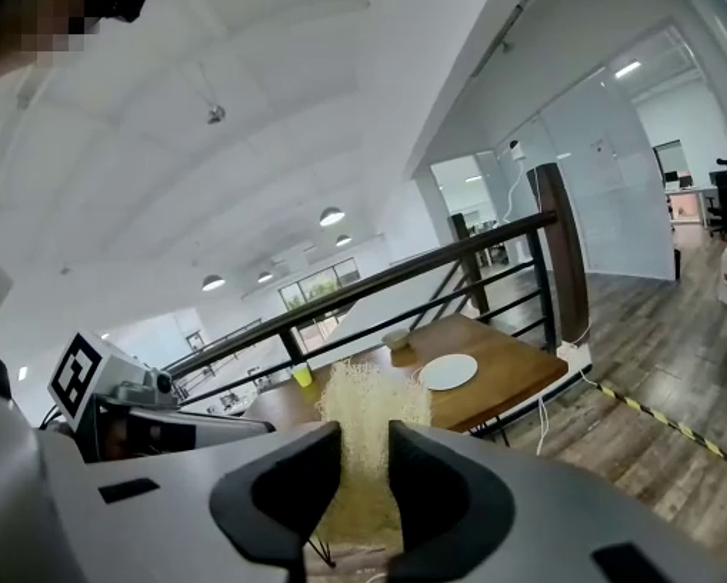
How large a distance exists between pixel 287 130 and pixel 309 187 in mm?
1382

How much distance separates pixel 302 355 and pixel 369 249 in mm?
4791

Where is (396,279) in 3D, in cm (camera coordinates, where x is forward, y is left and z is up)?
(106.0, -16.2, 6.1)

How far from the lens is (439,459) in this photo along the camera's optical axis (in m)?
0.062

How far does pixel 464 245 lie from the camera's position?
1042 mm

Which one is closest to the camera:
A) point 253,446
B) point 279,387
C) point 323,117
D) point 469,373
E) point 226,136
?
point 253,446

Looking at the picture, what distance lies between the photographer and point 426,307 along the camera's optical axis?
109.3cm

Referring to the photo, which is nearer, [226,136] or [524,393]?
[524,393]

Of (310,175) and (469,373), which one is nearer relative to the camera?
(469,373)

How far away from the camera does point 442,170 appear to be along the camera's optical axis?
387.7 centimetres

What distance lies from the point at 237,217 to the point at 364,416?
5367mm

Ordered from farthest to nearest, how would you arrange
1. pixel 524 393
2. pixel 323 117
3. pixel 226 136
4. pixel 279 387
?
pixel 323 117 > pixel 226 136 > pixel 279 387 > pixel 524 393

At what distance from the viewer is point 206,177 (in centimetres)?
318.7

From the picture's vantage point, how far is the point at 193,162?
2.715 meters

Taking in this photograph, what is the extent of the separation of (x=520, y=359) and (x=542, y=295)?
0.968 m

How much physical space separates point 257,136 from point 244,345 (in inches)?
140.05

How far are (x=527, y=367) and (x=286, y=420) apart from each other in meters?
0.710

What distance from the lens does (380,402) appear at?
0.105 meters

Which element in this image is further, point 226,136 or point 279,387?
point 226,136

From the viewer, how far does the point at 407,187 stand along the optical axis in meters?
3.900

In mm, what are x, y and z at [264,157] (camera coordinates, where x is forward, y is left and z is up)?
(3453, 1773, 2456)

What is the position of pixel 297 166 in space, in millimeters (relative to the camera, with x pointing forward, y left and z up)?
(3972, 1303, 2522)

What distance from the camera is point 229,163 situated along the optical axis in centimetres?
317.7
